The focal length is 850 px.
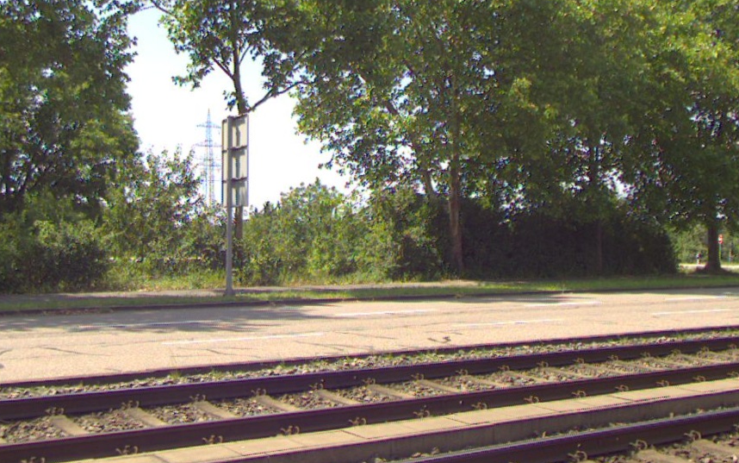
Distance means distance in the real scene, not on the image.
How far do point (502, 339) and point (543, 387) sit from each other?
3.21 metres

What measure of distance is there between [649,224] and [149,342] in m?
43.9

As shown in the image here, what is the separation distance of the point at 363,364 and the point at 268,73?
21.2 meters

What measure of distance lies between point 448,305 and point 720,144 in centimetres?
2839

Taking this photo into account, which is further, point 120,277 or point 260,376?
point 120,277

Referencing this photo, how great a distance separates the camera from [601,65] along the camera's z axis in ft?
125

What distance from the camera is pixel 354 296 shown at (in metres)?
22.6

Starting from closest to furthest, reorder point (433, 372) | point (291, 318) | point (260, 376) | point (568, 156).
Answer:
point (260, 376)
point (433, 372)
point (291, 318)
point (568, 156)

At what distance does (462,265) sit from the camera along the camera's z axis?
124 feet

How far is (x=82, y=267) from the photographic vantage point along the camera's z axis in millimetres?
24614

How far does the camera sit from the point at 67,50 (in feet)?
68.2

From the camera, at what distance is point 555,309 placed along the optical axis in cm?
1843

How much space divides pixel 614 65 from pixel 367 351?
31162 millimetres

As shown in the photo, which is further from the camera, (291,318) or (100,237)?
(100,237)

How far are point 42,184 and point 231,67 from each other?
1153 inches

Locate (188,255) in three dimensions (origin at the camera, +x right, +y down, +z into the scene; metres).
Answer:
(-6.15, 0.78, 28.13)

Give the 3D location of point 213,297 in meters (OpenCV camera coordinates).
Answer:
(-3.93, 1.60, 20.92)

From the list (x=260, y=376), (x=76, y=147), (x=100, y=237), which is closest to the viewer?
(x=260, y=376)

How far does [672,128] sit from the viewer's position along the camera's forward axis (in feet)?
141

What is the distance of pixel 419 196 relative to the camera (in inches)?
1471

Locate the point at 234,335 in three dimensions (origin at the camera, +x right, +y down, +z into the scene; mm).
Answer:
(-2019, 1495, 12542)

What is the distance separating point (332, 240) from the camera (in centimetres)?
3871

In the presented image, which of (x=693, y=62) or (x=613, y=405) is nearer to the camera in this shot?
(x=613, y=405)
